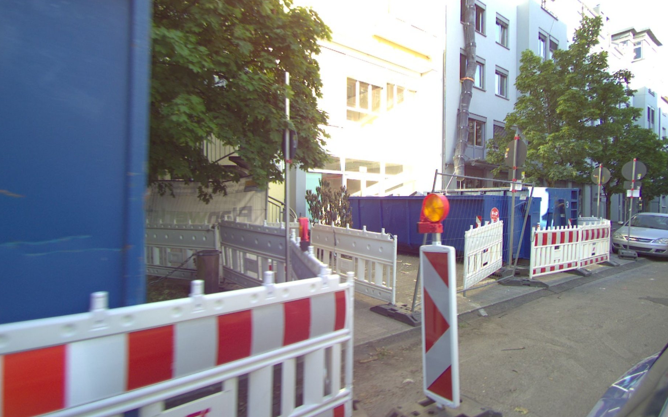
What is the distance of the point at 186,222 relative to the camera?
6.46 m

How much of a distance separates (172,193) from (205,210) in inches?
37.3

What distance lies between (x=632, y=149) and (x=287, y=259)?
18728 mm

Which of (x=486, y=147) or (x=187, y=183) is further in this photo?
(x=486, y=147)

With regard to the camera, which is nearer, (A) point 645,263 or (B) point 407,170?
(A) point 645,263

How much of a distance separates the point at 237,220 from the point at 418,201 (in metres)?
5.97

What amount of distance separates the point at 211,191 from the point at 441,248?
20.9 feet

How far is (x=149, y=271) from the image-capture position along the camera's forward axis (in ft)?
22.9

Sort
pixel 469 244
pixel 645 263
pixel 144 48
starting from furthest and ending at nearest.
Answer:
pixel 645 263, pixel 469 244, pixel 144 48

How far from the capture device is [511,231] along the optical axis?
9103 mm

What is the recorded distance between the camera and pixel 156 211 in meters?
7.21

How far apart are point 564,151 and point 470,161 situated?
4786mm

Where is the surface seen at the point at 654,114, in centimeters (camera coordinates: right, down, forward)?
(3357, -949, 3808)

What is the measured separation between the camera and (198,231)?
249 inches

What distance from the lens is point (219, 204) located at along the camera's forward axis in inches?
257

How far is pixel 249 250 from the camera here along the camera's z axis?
17.3ft

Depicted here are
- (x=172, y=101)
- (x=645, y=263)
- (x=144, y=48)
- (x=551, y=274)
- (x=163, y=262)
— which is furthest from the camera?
(x=645, y=263)

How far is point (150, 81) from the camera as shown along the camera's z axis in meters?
1.59

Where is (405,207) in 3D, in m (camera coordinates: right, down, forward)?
(2.17, -0.03, 10.93)

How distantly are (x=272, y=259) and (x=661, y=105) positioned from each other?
5536cm

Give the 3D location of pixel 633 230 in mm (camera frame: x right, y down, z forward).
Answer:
(9213, 660, 11222)

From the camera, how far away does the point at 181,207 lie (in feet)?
22.9
